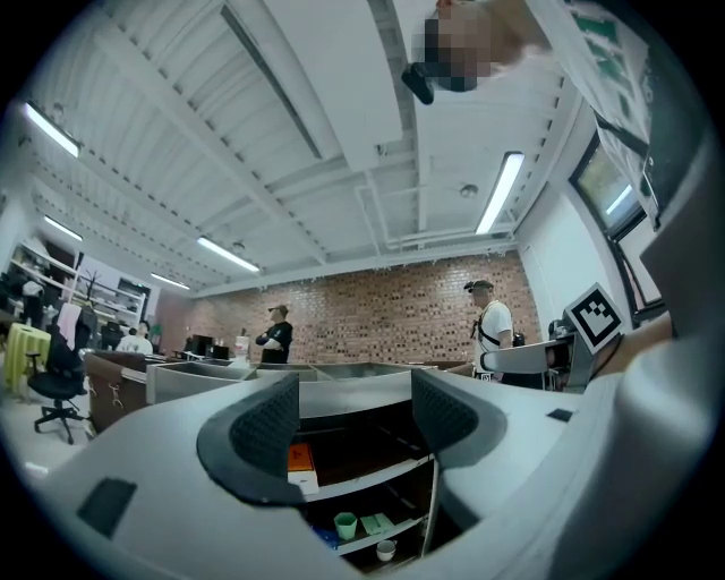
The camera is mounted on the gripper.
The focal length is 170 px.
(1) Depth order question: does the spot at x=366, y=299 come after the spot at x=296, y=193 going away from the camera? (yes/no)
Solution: yes
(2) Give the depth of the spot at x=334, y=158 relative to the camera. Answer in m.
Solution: 1.51
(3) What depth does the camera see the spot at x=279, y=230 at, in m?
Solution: 2.55
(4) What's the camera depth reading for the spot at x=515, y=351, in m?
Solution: 0.14
